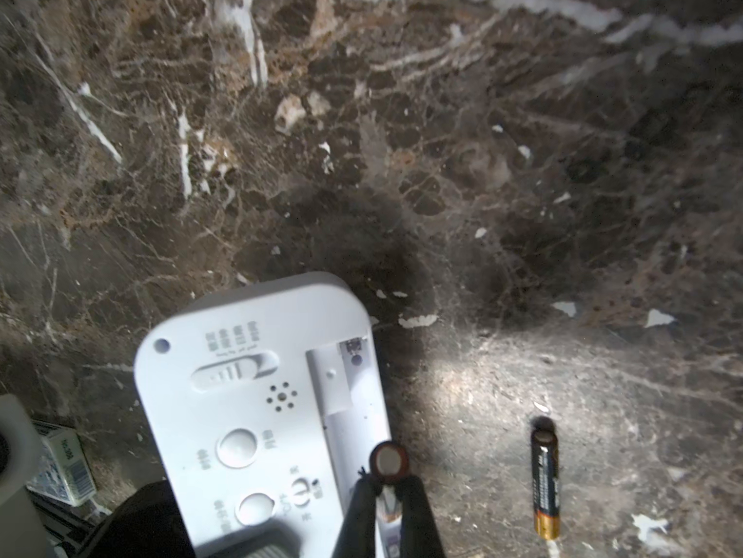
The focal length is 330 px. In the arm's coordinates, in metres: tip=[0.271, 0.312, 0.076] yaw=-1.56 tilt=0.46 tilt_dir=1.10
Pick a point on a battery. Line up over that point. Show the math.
Battery: at (390, 462)
Where the gripper would land: (441, 387)
Offset right in the picture ~ 0.003 m
Offset up in the picture ~ 0.012 m (as if seen from straight overhead; perspective puts the point's pixel below the landing spot)
Picture right, in the arm's axes = (cos(yaw), sin(yaw)) = (cos(-1.56), sin(-1.56)) = (0.011, -1.000)
Picture up, in the arm's axes = (-sin(yaw), cos(yaw)) = (1.000, 0.011)
Move = offset right * picture right + offset up * picture up = 0.003 * (0.011, -1.000) + 0.012 * (1.000, 0.011) = (0.012, -0.003) m
Target = tip + move = (0.271, 0.312) + (0.012, -0.003) = (0.283, 0.309) m
Distance to move = sqrt(0.012**2 + (-0.003)**2) = 0.012 m
Lined up already (within 0.02 m)? 0.012 < 0.02, so yes
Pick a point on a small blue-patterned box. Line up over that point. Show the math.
Small blue-patterned box: at (66, 469)
Where the gripper would land: (441, 387)
Offset right in the picture ~ -0.335 m
Offset up in the picture ~ -0.141 m
Picture right, in the arm's axes = (cos(yaw), sin(yaw)) = (cos(-1.56), sin(-1.56)) = (0.011, -1.000)
Picture up, in the arm's axes = (-sin(yaw), cos(yaw)) = (1.000, 0.011)
Move = offset right * picture right + offset up * picture up = -0.335 * (0.011, -1.000) + (-0.141) * (1.000, 0.011) = (-0.145, 0.333) m
Target = tip + move = (0.271, 0.312) + (-0.145, 0.333) = (0.126, 0.645) m
Distance to move = sqrt((-0.145)**2 + 0.333**2) = 0.363 m
Lined up already (within 0.02 m)? 0.363 >= 0.02, so no
